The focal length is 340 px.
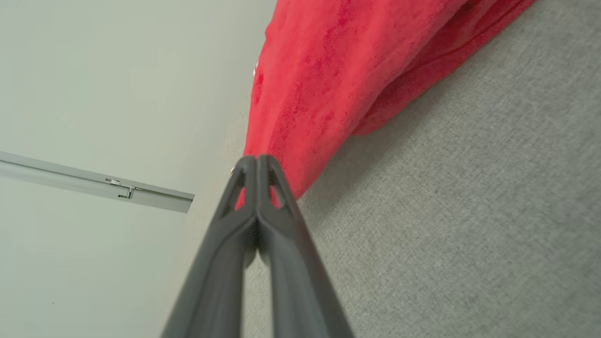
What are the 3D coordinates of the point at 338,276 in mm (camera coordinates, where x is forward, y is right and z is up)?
(190, 19, -56)

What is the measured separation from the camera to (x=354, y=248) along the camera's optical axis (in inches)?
7.23

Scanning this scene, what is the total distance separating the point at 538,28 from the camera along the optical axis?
0.131 meters

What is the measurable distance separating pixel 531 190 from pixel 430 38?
0.218ft

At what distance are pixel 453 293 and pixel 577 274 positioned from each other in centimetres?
4.1

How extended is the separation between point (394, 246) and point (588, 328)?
68 mm

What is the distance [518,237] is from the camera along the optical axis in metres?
0.131

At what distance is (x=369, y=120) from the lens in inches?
7.15

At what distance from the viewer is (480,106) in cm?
14.4

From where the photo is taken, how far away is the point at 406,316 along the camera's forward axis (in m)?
0.160

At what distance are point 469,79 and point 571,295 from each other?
82 millimetres

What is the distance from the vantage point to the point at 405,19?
0.137 metres

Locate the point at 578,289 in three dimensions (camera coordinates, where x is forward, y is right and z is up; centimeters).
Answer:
(11.8, 8.4, -3.6)

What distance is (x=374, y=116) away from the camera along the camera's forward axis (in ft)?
0.588

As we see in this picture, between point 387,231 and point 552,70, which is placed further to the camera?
point 387,231

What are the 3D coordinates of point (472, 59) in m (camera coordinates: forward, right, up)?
(0.148, 0.070, 0.045)

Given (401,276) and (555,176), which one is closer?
(555,176)

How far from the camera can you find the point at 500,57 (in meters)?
0.139

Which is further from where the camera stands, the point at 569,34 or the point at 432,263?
the point at 432,263

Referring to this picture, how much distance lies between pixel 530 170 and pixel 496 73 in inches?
1.52
